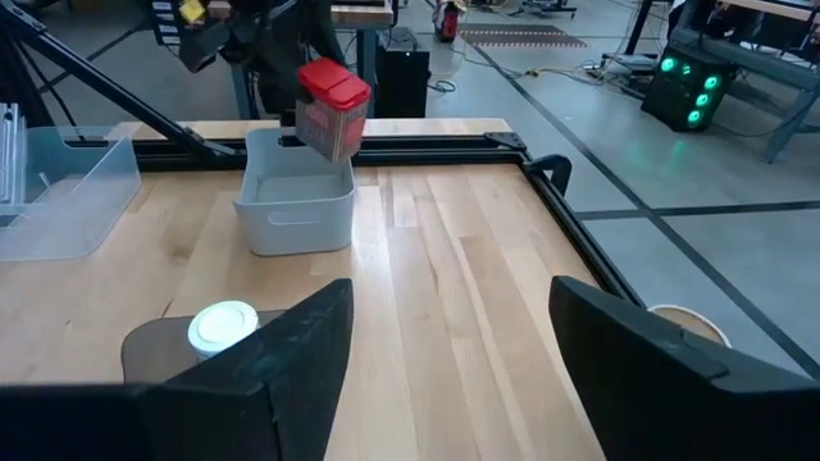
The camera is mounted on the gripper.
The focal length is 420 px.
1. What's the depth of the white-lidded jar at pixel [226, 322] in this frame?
28.1 centimetres
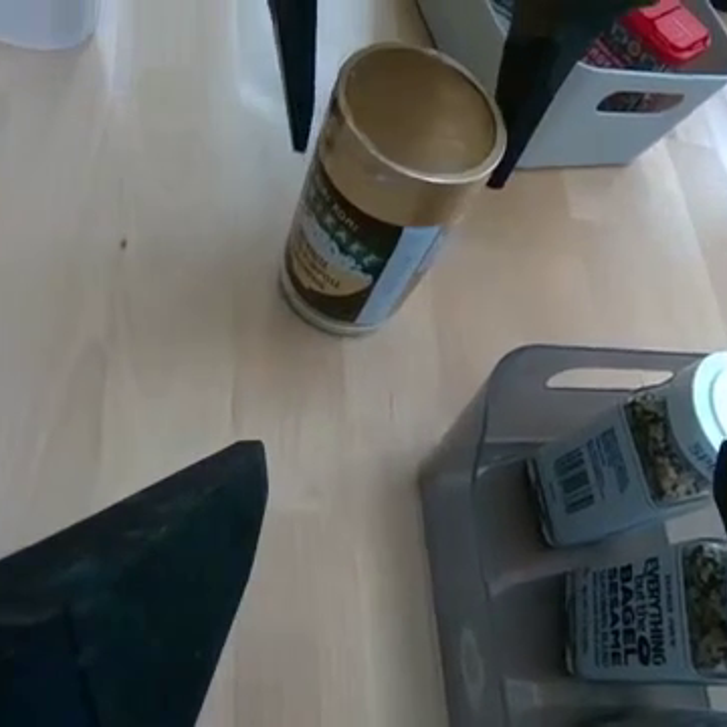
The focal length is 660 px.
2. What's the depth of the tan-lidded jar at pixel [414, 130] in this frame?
21.7 centimetres
